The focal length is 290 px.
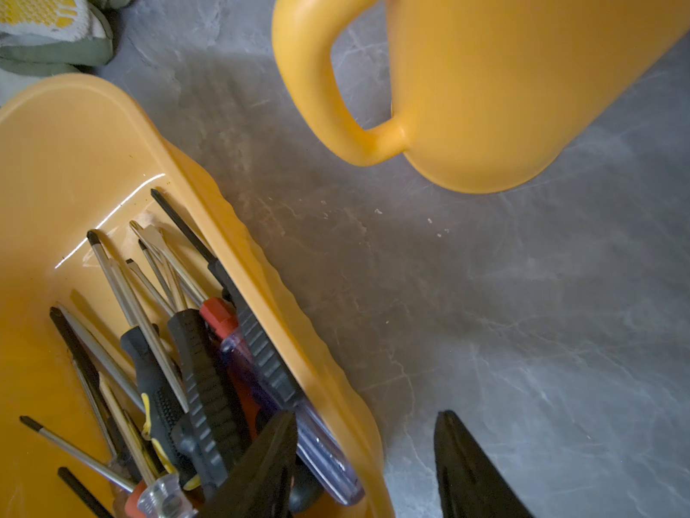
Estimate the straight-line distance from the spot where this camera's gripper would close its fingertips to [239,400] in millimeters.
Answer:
71

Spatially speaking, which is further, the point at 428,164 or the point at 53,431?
the point at 53,431

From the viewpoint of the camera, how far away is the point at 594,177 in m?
0.146

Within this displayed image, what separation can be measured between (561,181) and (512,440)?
0.415 feet

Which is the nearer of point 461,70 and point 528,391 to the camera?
point 461,70

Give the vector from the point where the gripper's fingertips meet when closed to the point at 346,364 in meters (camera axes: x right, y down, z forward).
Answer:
(-0.003, 0.004, 0.066)

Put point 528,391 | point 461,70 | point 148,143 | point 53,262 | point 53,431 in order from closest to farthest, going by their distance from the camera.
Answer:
point 461,70
point 148,143
point 528,391
point 53,431
point 53,262

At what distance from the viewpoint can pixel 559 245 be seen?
0.146 metres

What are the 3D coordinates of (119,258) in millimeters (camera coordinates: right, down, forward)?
(-145, 0, 193)

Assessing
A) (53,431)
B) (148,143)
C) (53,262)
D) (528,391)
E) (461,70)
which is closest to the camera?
(461,70)

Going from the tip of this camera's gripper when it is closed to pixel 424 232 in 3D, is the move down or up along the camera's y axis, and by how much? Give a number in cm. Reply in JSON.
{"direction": "up", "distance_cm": 6.5}

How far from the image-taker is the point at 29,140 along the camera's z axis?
14.6 cm

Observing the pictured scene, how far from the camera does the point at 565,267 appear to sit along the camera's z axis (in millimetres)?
145

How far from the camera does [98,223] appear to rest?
0.196 meters

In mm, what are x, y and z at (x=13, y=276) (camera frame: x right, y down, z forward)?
(-203, 10, 186)

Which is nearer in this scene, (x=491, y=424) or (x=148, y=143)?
(x=148, y=143)

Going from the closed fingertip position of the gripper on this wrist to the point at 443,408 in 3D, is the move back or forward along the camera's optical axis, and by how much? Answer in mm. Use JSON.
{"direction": "forward", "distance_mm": 55}

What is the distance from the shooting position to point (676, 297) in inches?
5.26

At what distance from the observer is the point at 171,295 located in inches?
6.91

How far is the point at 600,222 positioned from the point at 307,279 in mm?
157

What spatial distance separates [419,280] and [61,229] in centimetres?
22.2

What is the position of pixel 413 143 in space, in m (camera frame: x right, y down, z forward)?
(0.034, -0.052, 0.140)

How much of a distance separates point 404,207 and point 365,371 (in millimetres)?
87

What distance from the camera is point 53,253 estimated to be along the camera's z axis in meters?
0.194

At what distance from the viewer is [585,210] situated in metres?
0.145

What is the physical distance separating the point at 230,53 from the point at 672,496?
0.327 metres
